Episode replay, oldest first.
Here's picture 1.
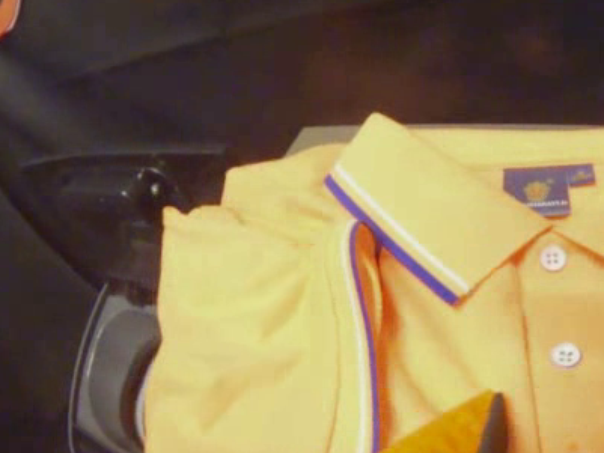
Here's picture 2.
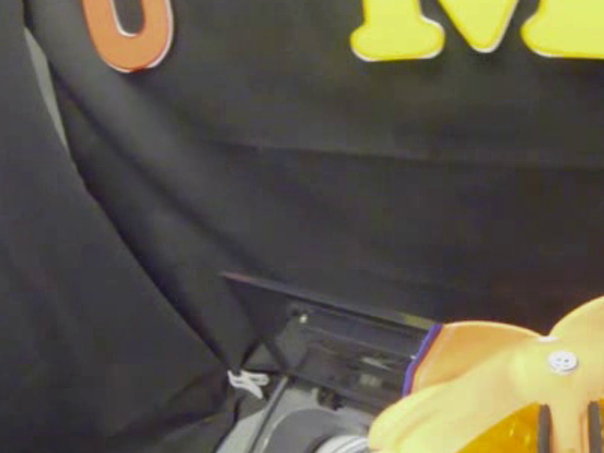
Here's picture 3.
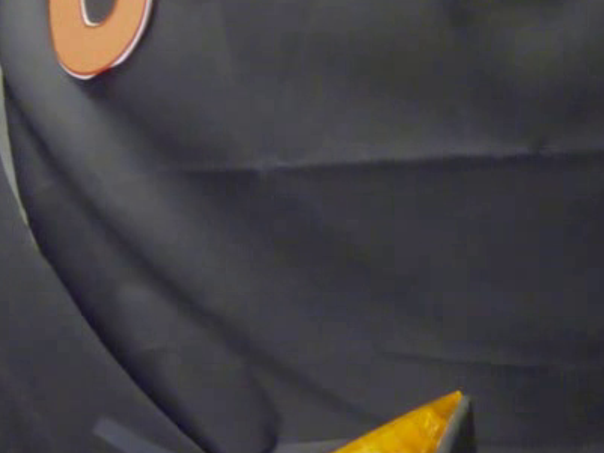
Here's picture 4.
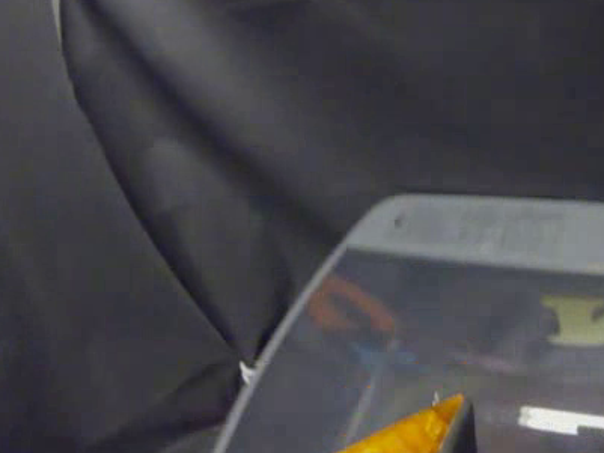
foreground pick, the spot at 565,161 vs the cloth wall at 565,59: The cloth wall at 565,59
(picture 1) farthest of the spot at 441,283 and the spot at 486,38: The spot at 486,38
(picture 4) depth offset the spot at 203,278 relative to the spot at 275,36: 42.8 cm
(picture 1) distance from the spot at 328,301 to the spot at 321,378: 3.1 cm
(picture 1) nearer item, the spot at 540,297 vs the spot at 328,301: The spot at 540,297
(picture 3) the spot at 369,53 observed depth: 42.3 cm
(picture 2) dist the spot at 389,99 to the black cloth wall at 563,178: 26.1 cm
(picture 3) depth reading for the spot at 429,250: 52.7 cm
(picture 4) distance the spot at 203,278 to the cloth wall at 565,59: 89.2 cm
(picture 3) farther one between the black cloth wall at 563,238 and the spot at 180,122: The spot at 180,122
